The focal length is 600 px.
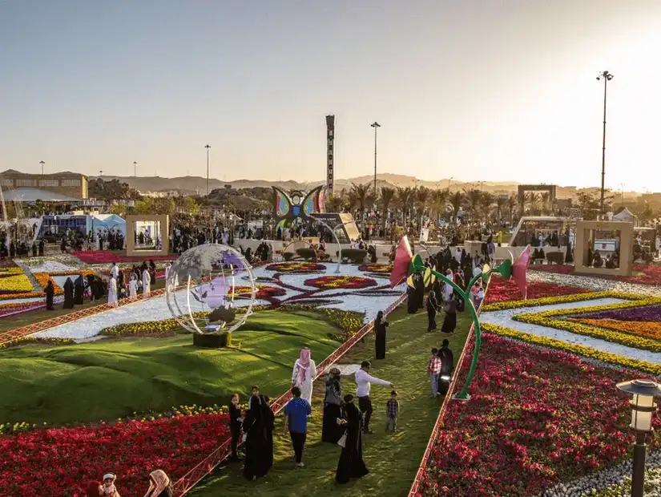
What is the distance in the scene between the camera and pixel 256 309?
65.1 ft

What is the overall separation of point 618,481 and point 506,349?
6.38 metres

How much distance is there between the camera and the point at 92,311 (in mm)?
18672

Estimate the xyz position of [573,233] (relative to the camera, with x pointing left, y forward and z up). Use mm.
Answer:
(-16555, 41188, 1011)

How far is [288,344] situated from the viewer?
14.1 metres

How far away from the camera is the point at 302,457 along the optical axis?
8758mm

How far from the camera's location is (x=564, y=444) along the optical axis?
9.38 metres

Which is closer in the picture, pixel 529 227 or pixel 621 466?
pixel 621 466

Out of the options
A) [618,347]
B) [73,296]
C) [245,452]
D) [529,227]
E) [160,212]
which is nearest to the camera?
[245,452]

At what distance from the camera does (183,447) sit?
342 inches

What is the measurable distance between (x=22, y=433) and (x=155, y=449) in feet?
7.11

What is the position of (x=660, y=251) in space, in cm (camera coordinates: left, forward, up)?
(-2137, 3909, -18)

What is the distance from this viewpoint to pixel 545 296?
22.5 meters

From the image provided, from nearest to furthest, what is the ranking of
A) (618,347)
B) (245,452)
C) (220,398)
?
1. (245,452)
2. (220,398)
3. (618,347)

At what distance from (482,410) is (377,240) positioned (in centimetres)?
3831

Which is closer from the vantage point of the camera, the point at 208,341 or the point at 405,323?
the point at 208,341

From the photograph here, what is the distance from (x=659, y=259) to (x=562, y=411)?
2880 centimetres

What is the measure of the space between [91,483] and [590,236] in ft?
93.4

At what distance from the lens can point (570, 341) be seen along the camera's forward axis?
628 inches

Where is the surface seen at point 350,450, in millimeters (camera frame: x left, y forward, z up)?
(-267, 8055, -2698)

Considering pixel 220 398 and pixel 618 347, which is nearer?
pixel 220 398

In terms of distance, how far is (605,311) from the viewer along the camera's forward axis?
1995 cm

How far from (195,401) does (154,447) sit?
191cm
